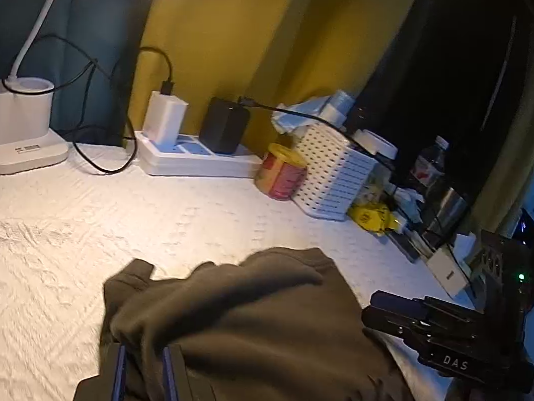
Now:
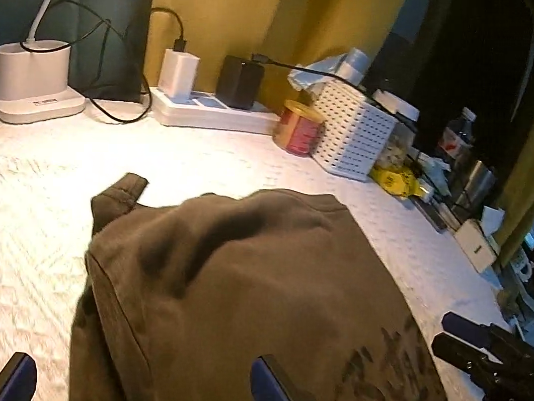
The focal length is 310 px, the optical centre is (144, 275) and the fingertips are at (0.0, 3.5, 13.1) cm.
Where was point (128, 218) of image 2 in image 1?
[140, 299]
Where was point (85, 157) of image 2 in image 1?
[76, 219]
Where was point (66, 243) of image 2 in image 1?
[72, 327]
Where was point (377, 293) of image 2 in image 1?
[364, 342]
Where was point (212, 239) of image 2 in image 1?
[221, 309]
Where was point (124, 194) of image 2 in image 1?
[138, 281]
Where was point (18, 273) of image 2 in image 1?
[27, 365]
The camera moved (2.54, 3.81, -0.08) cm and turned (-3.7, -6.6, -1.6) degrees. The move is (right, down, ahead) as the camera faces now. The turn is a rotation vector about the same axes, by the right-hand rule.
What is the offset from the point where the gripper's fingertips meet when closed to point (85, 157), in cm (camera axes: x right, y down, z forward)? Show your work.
In image 1: (76, 219)
Lens distortion: too large to triangulate
Depth by eye ≈ 25.1 cm
Right of the camera ≈ -5.0 cm
Down from the camera ≈ -10.2 cm
Offset = (right, down, depth) - fingertips = (-5.0, -10.2, 25.1) - (0.0, 3.5, 13.1) = (-5.0, -13.7, 12.0) cm
Is that point where the fingertips would close? no
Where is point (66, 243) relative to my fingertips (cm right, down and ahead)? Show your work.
In image 1: (72, 327)
Lens distortion: small
With the camera's turn undone = (72, 327) rotated by (3.7, 6.6, 1.6) degrees = (108, 304)
Shift in y = 304 - 243 = 61 px
Pixels from centre = 304 - 275 = 29 px
Depth = (focal length * move down - pixels from centre * move ahead) / shift = (310 * 3.81 - 29 * (-0.08)) / 61 = (1181.1 - (-2.32)) / 61 = 1183.42 / 61 = 19.4 cm
Right of the camera = (x - centre x) * depth / focal length = (66 - 144) * 19.4 / 310 = -4.9 cm
Down from the camera = (y - centre y) * depth / focal length = (243 - 275) * 19.4 / 310 = -2.0 cm
Offset = (right, down, depth) - fingertips = (-4.9, -2.0, 19.4) - (0.0, 3.5, 13.1) = (-4.9, -5.5, 6.3) cm
Is that point where the fingertips would close? no
